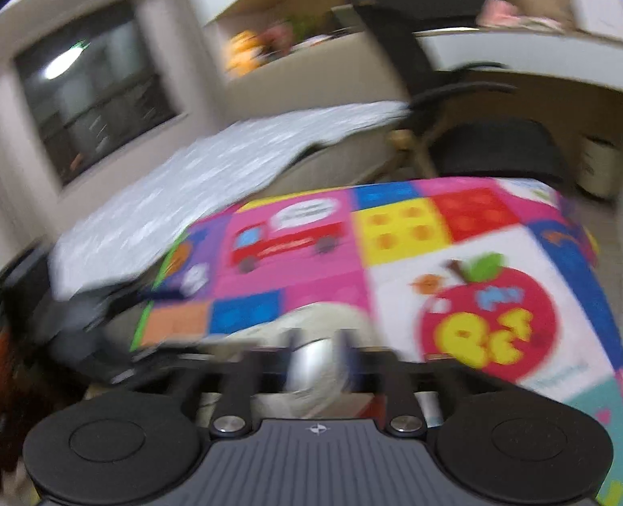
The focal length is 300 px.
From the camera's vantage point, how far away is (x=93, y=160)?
2076mm

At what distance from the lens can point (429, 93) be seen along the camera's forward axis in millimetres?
509

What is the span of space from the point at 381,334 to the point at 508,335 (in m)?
0.11

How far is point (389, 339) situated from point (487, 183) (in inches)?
10.83

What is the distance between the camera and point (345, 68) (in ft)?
4.01

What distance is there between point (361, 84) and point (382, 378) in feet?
4.68

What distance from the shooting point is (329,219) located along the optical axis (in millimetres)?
394

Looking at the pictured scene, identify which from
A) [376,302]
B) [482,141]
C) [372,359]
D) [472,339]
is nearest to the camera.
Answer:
[372,359]

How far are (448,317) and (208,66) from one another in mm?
3006

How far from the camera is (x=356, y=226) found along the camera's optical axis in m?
0.37

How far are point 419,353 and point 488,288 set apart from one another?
0.09 metres

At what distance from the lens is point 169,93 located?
2371mm

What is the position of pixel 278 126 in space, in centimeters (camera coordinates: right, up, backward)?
(-15.6, 58.6, -130.2)

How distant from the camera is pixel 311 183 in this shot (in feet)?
2.77

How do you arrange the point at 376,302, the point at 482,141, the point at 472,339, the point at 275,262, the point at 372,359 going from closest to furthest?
the point at 372,359
the point at 472,339
the point at 376,302
the point at 275,262
the point at 482,141

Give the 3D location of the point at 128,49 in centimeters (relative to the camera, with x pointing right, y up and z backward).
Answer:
(-173.8, 195.6, -196.4)

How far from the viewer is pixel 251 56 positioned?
1787 mm

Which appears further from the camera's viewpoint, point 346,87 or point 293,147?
point 346,87

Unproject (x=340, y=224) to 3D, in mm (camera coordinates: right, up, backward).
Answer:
(37, 36, -380)

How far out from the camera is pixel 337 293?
31.0cm

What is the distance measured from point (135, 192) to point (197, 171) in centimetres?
50.6

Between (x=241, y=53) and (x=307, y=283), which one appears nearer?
(x=307, y=283)

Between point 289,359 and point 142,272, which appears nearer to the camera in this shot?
point 289,359
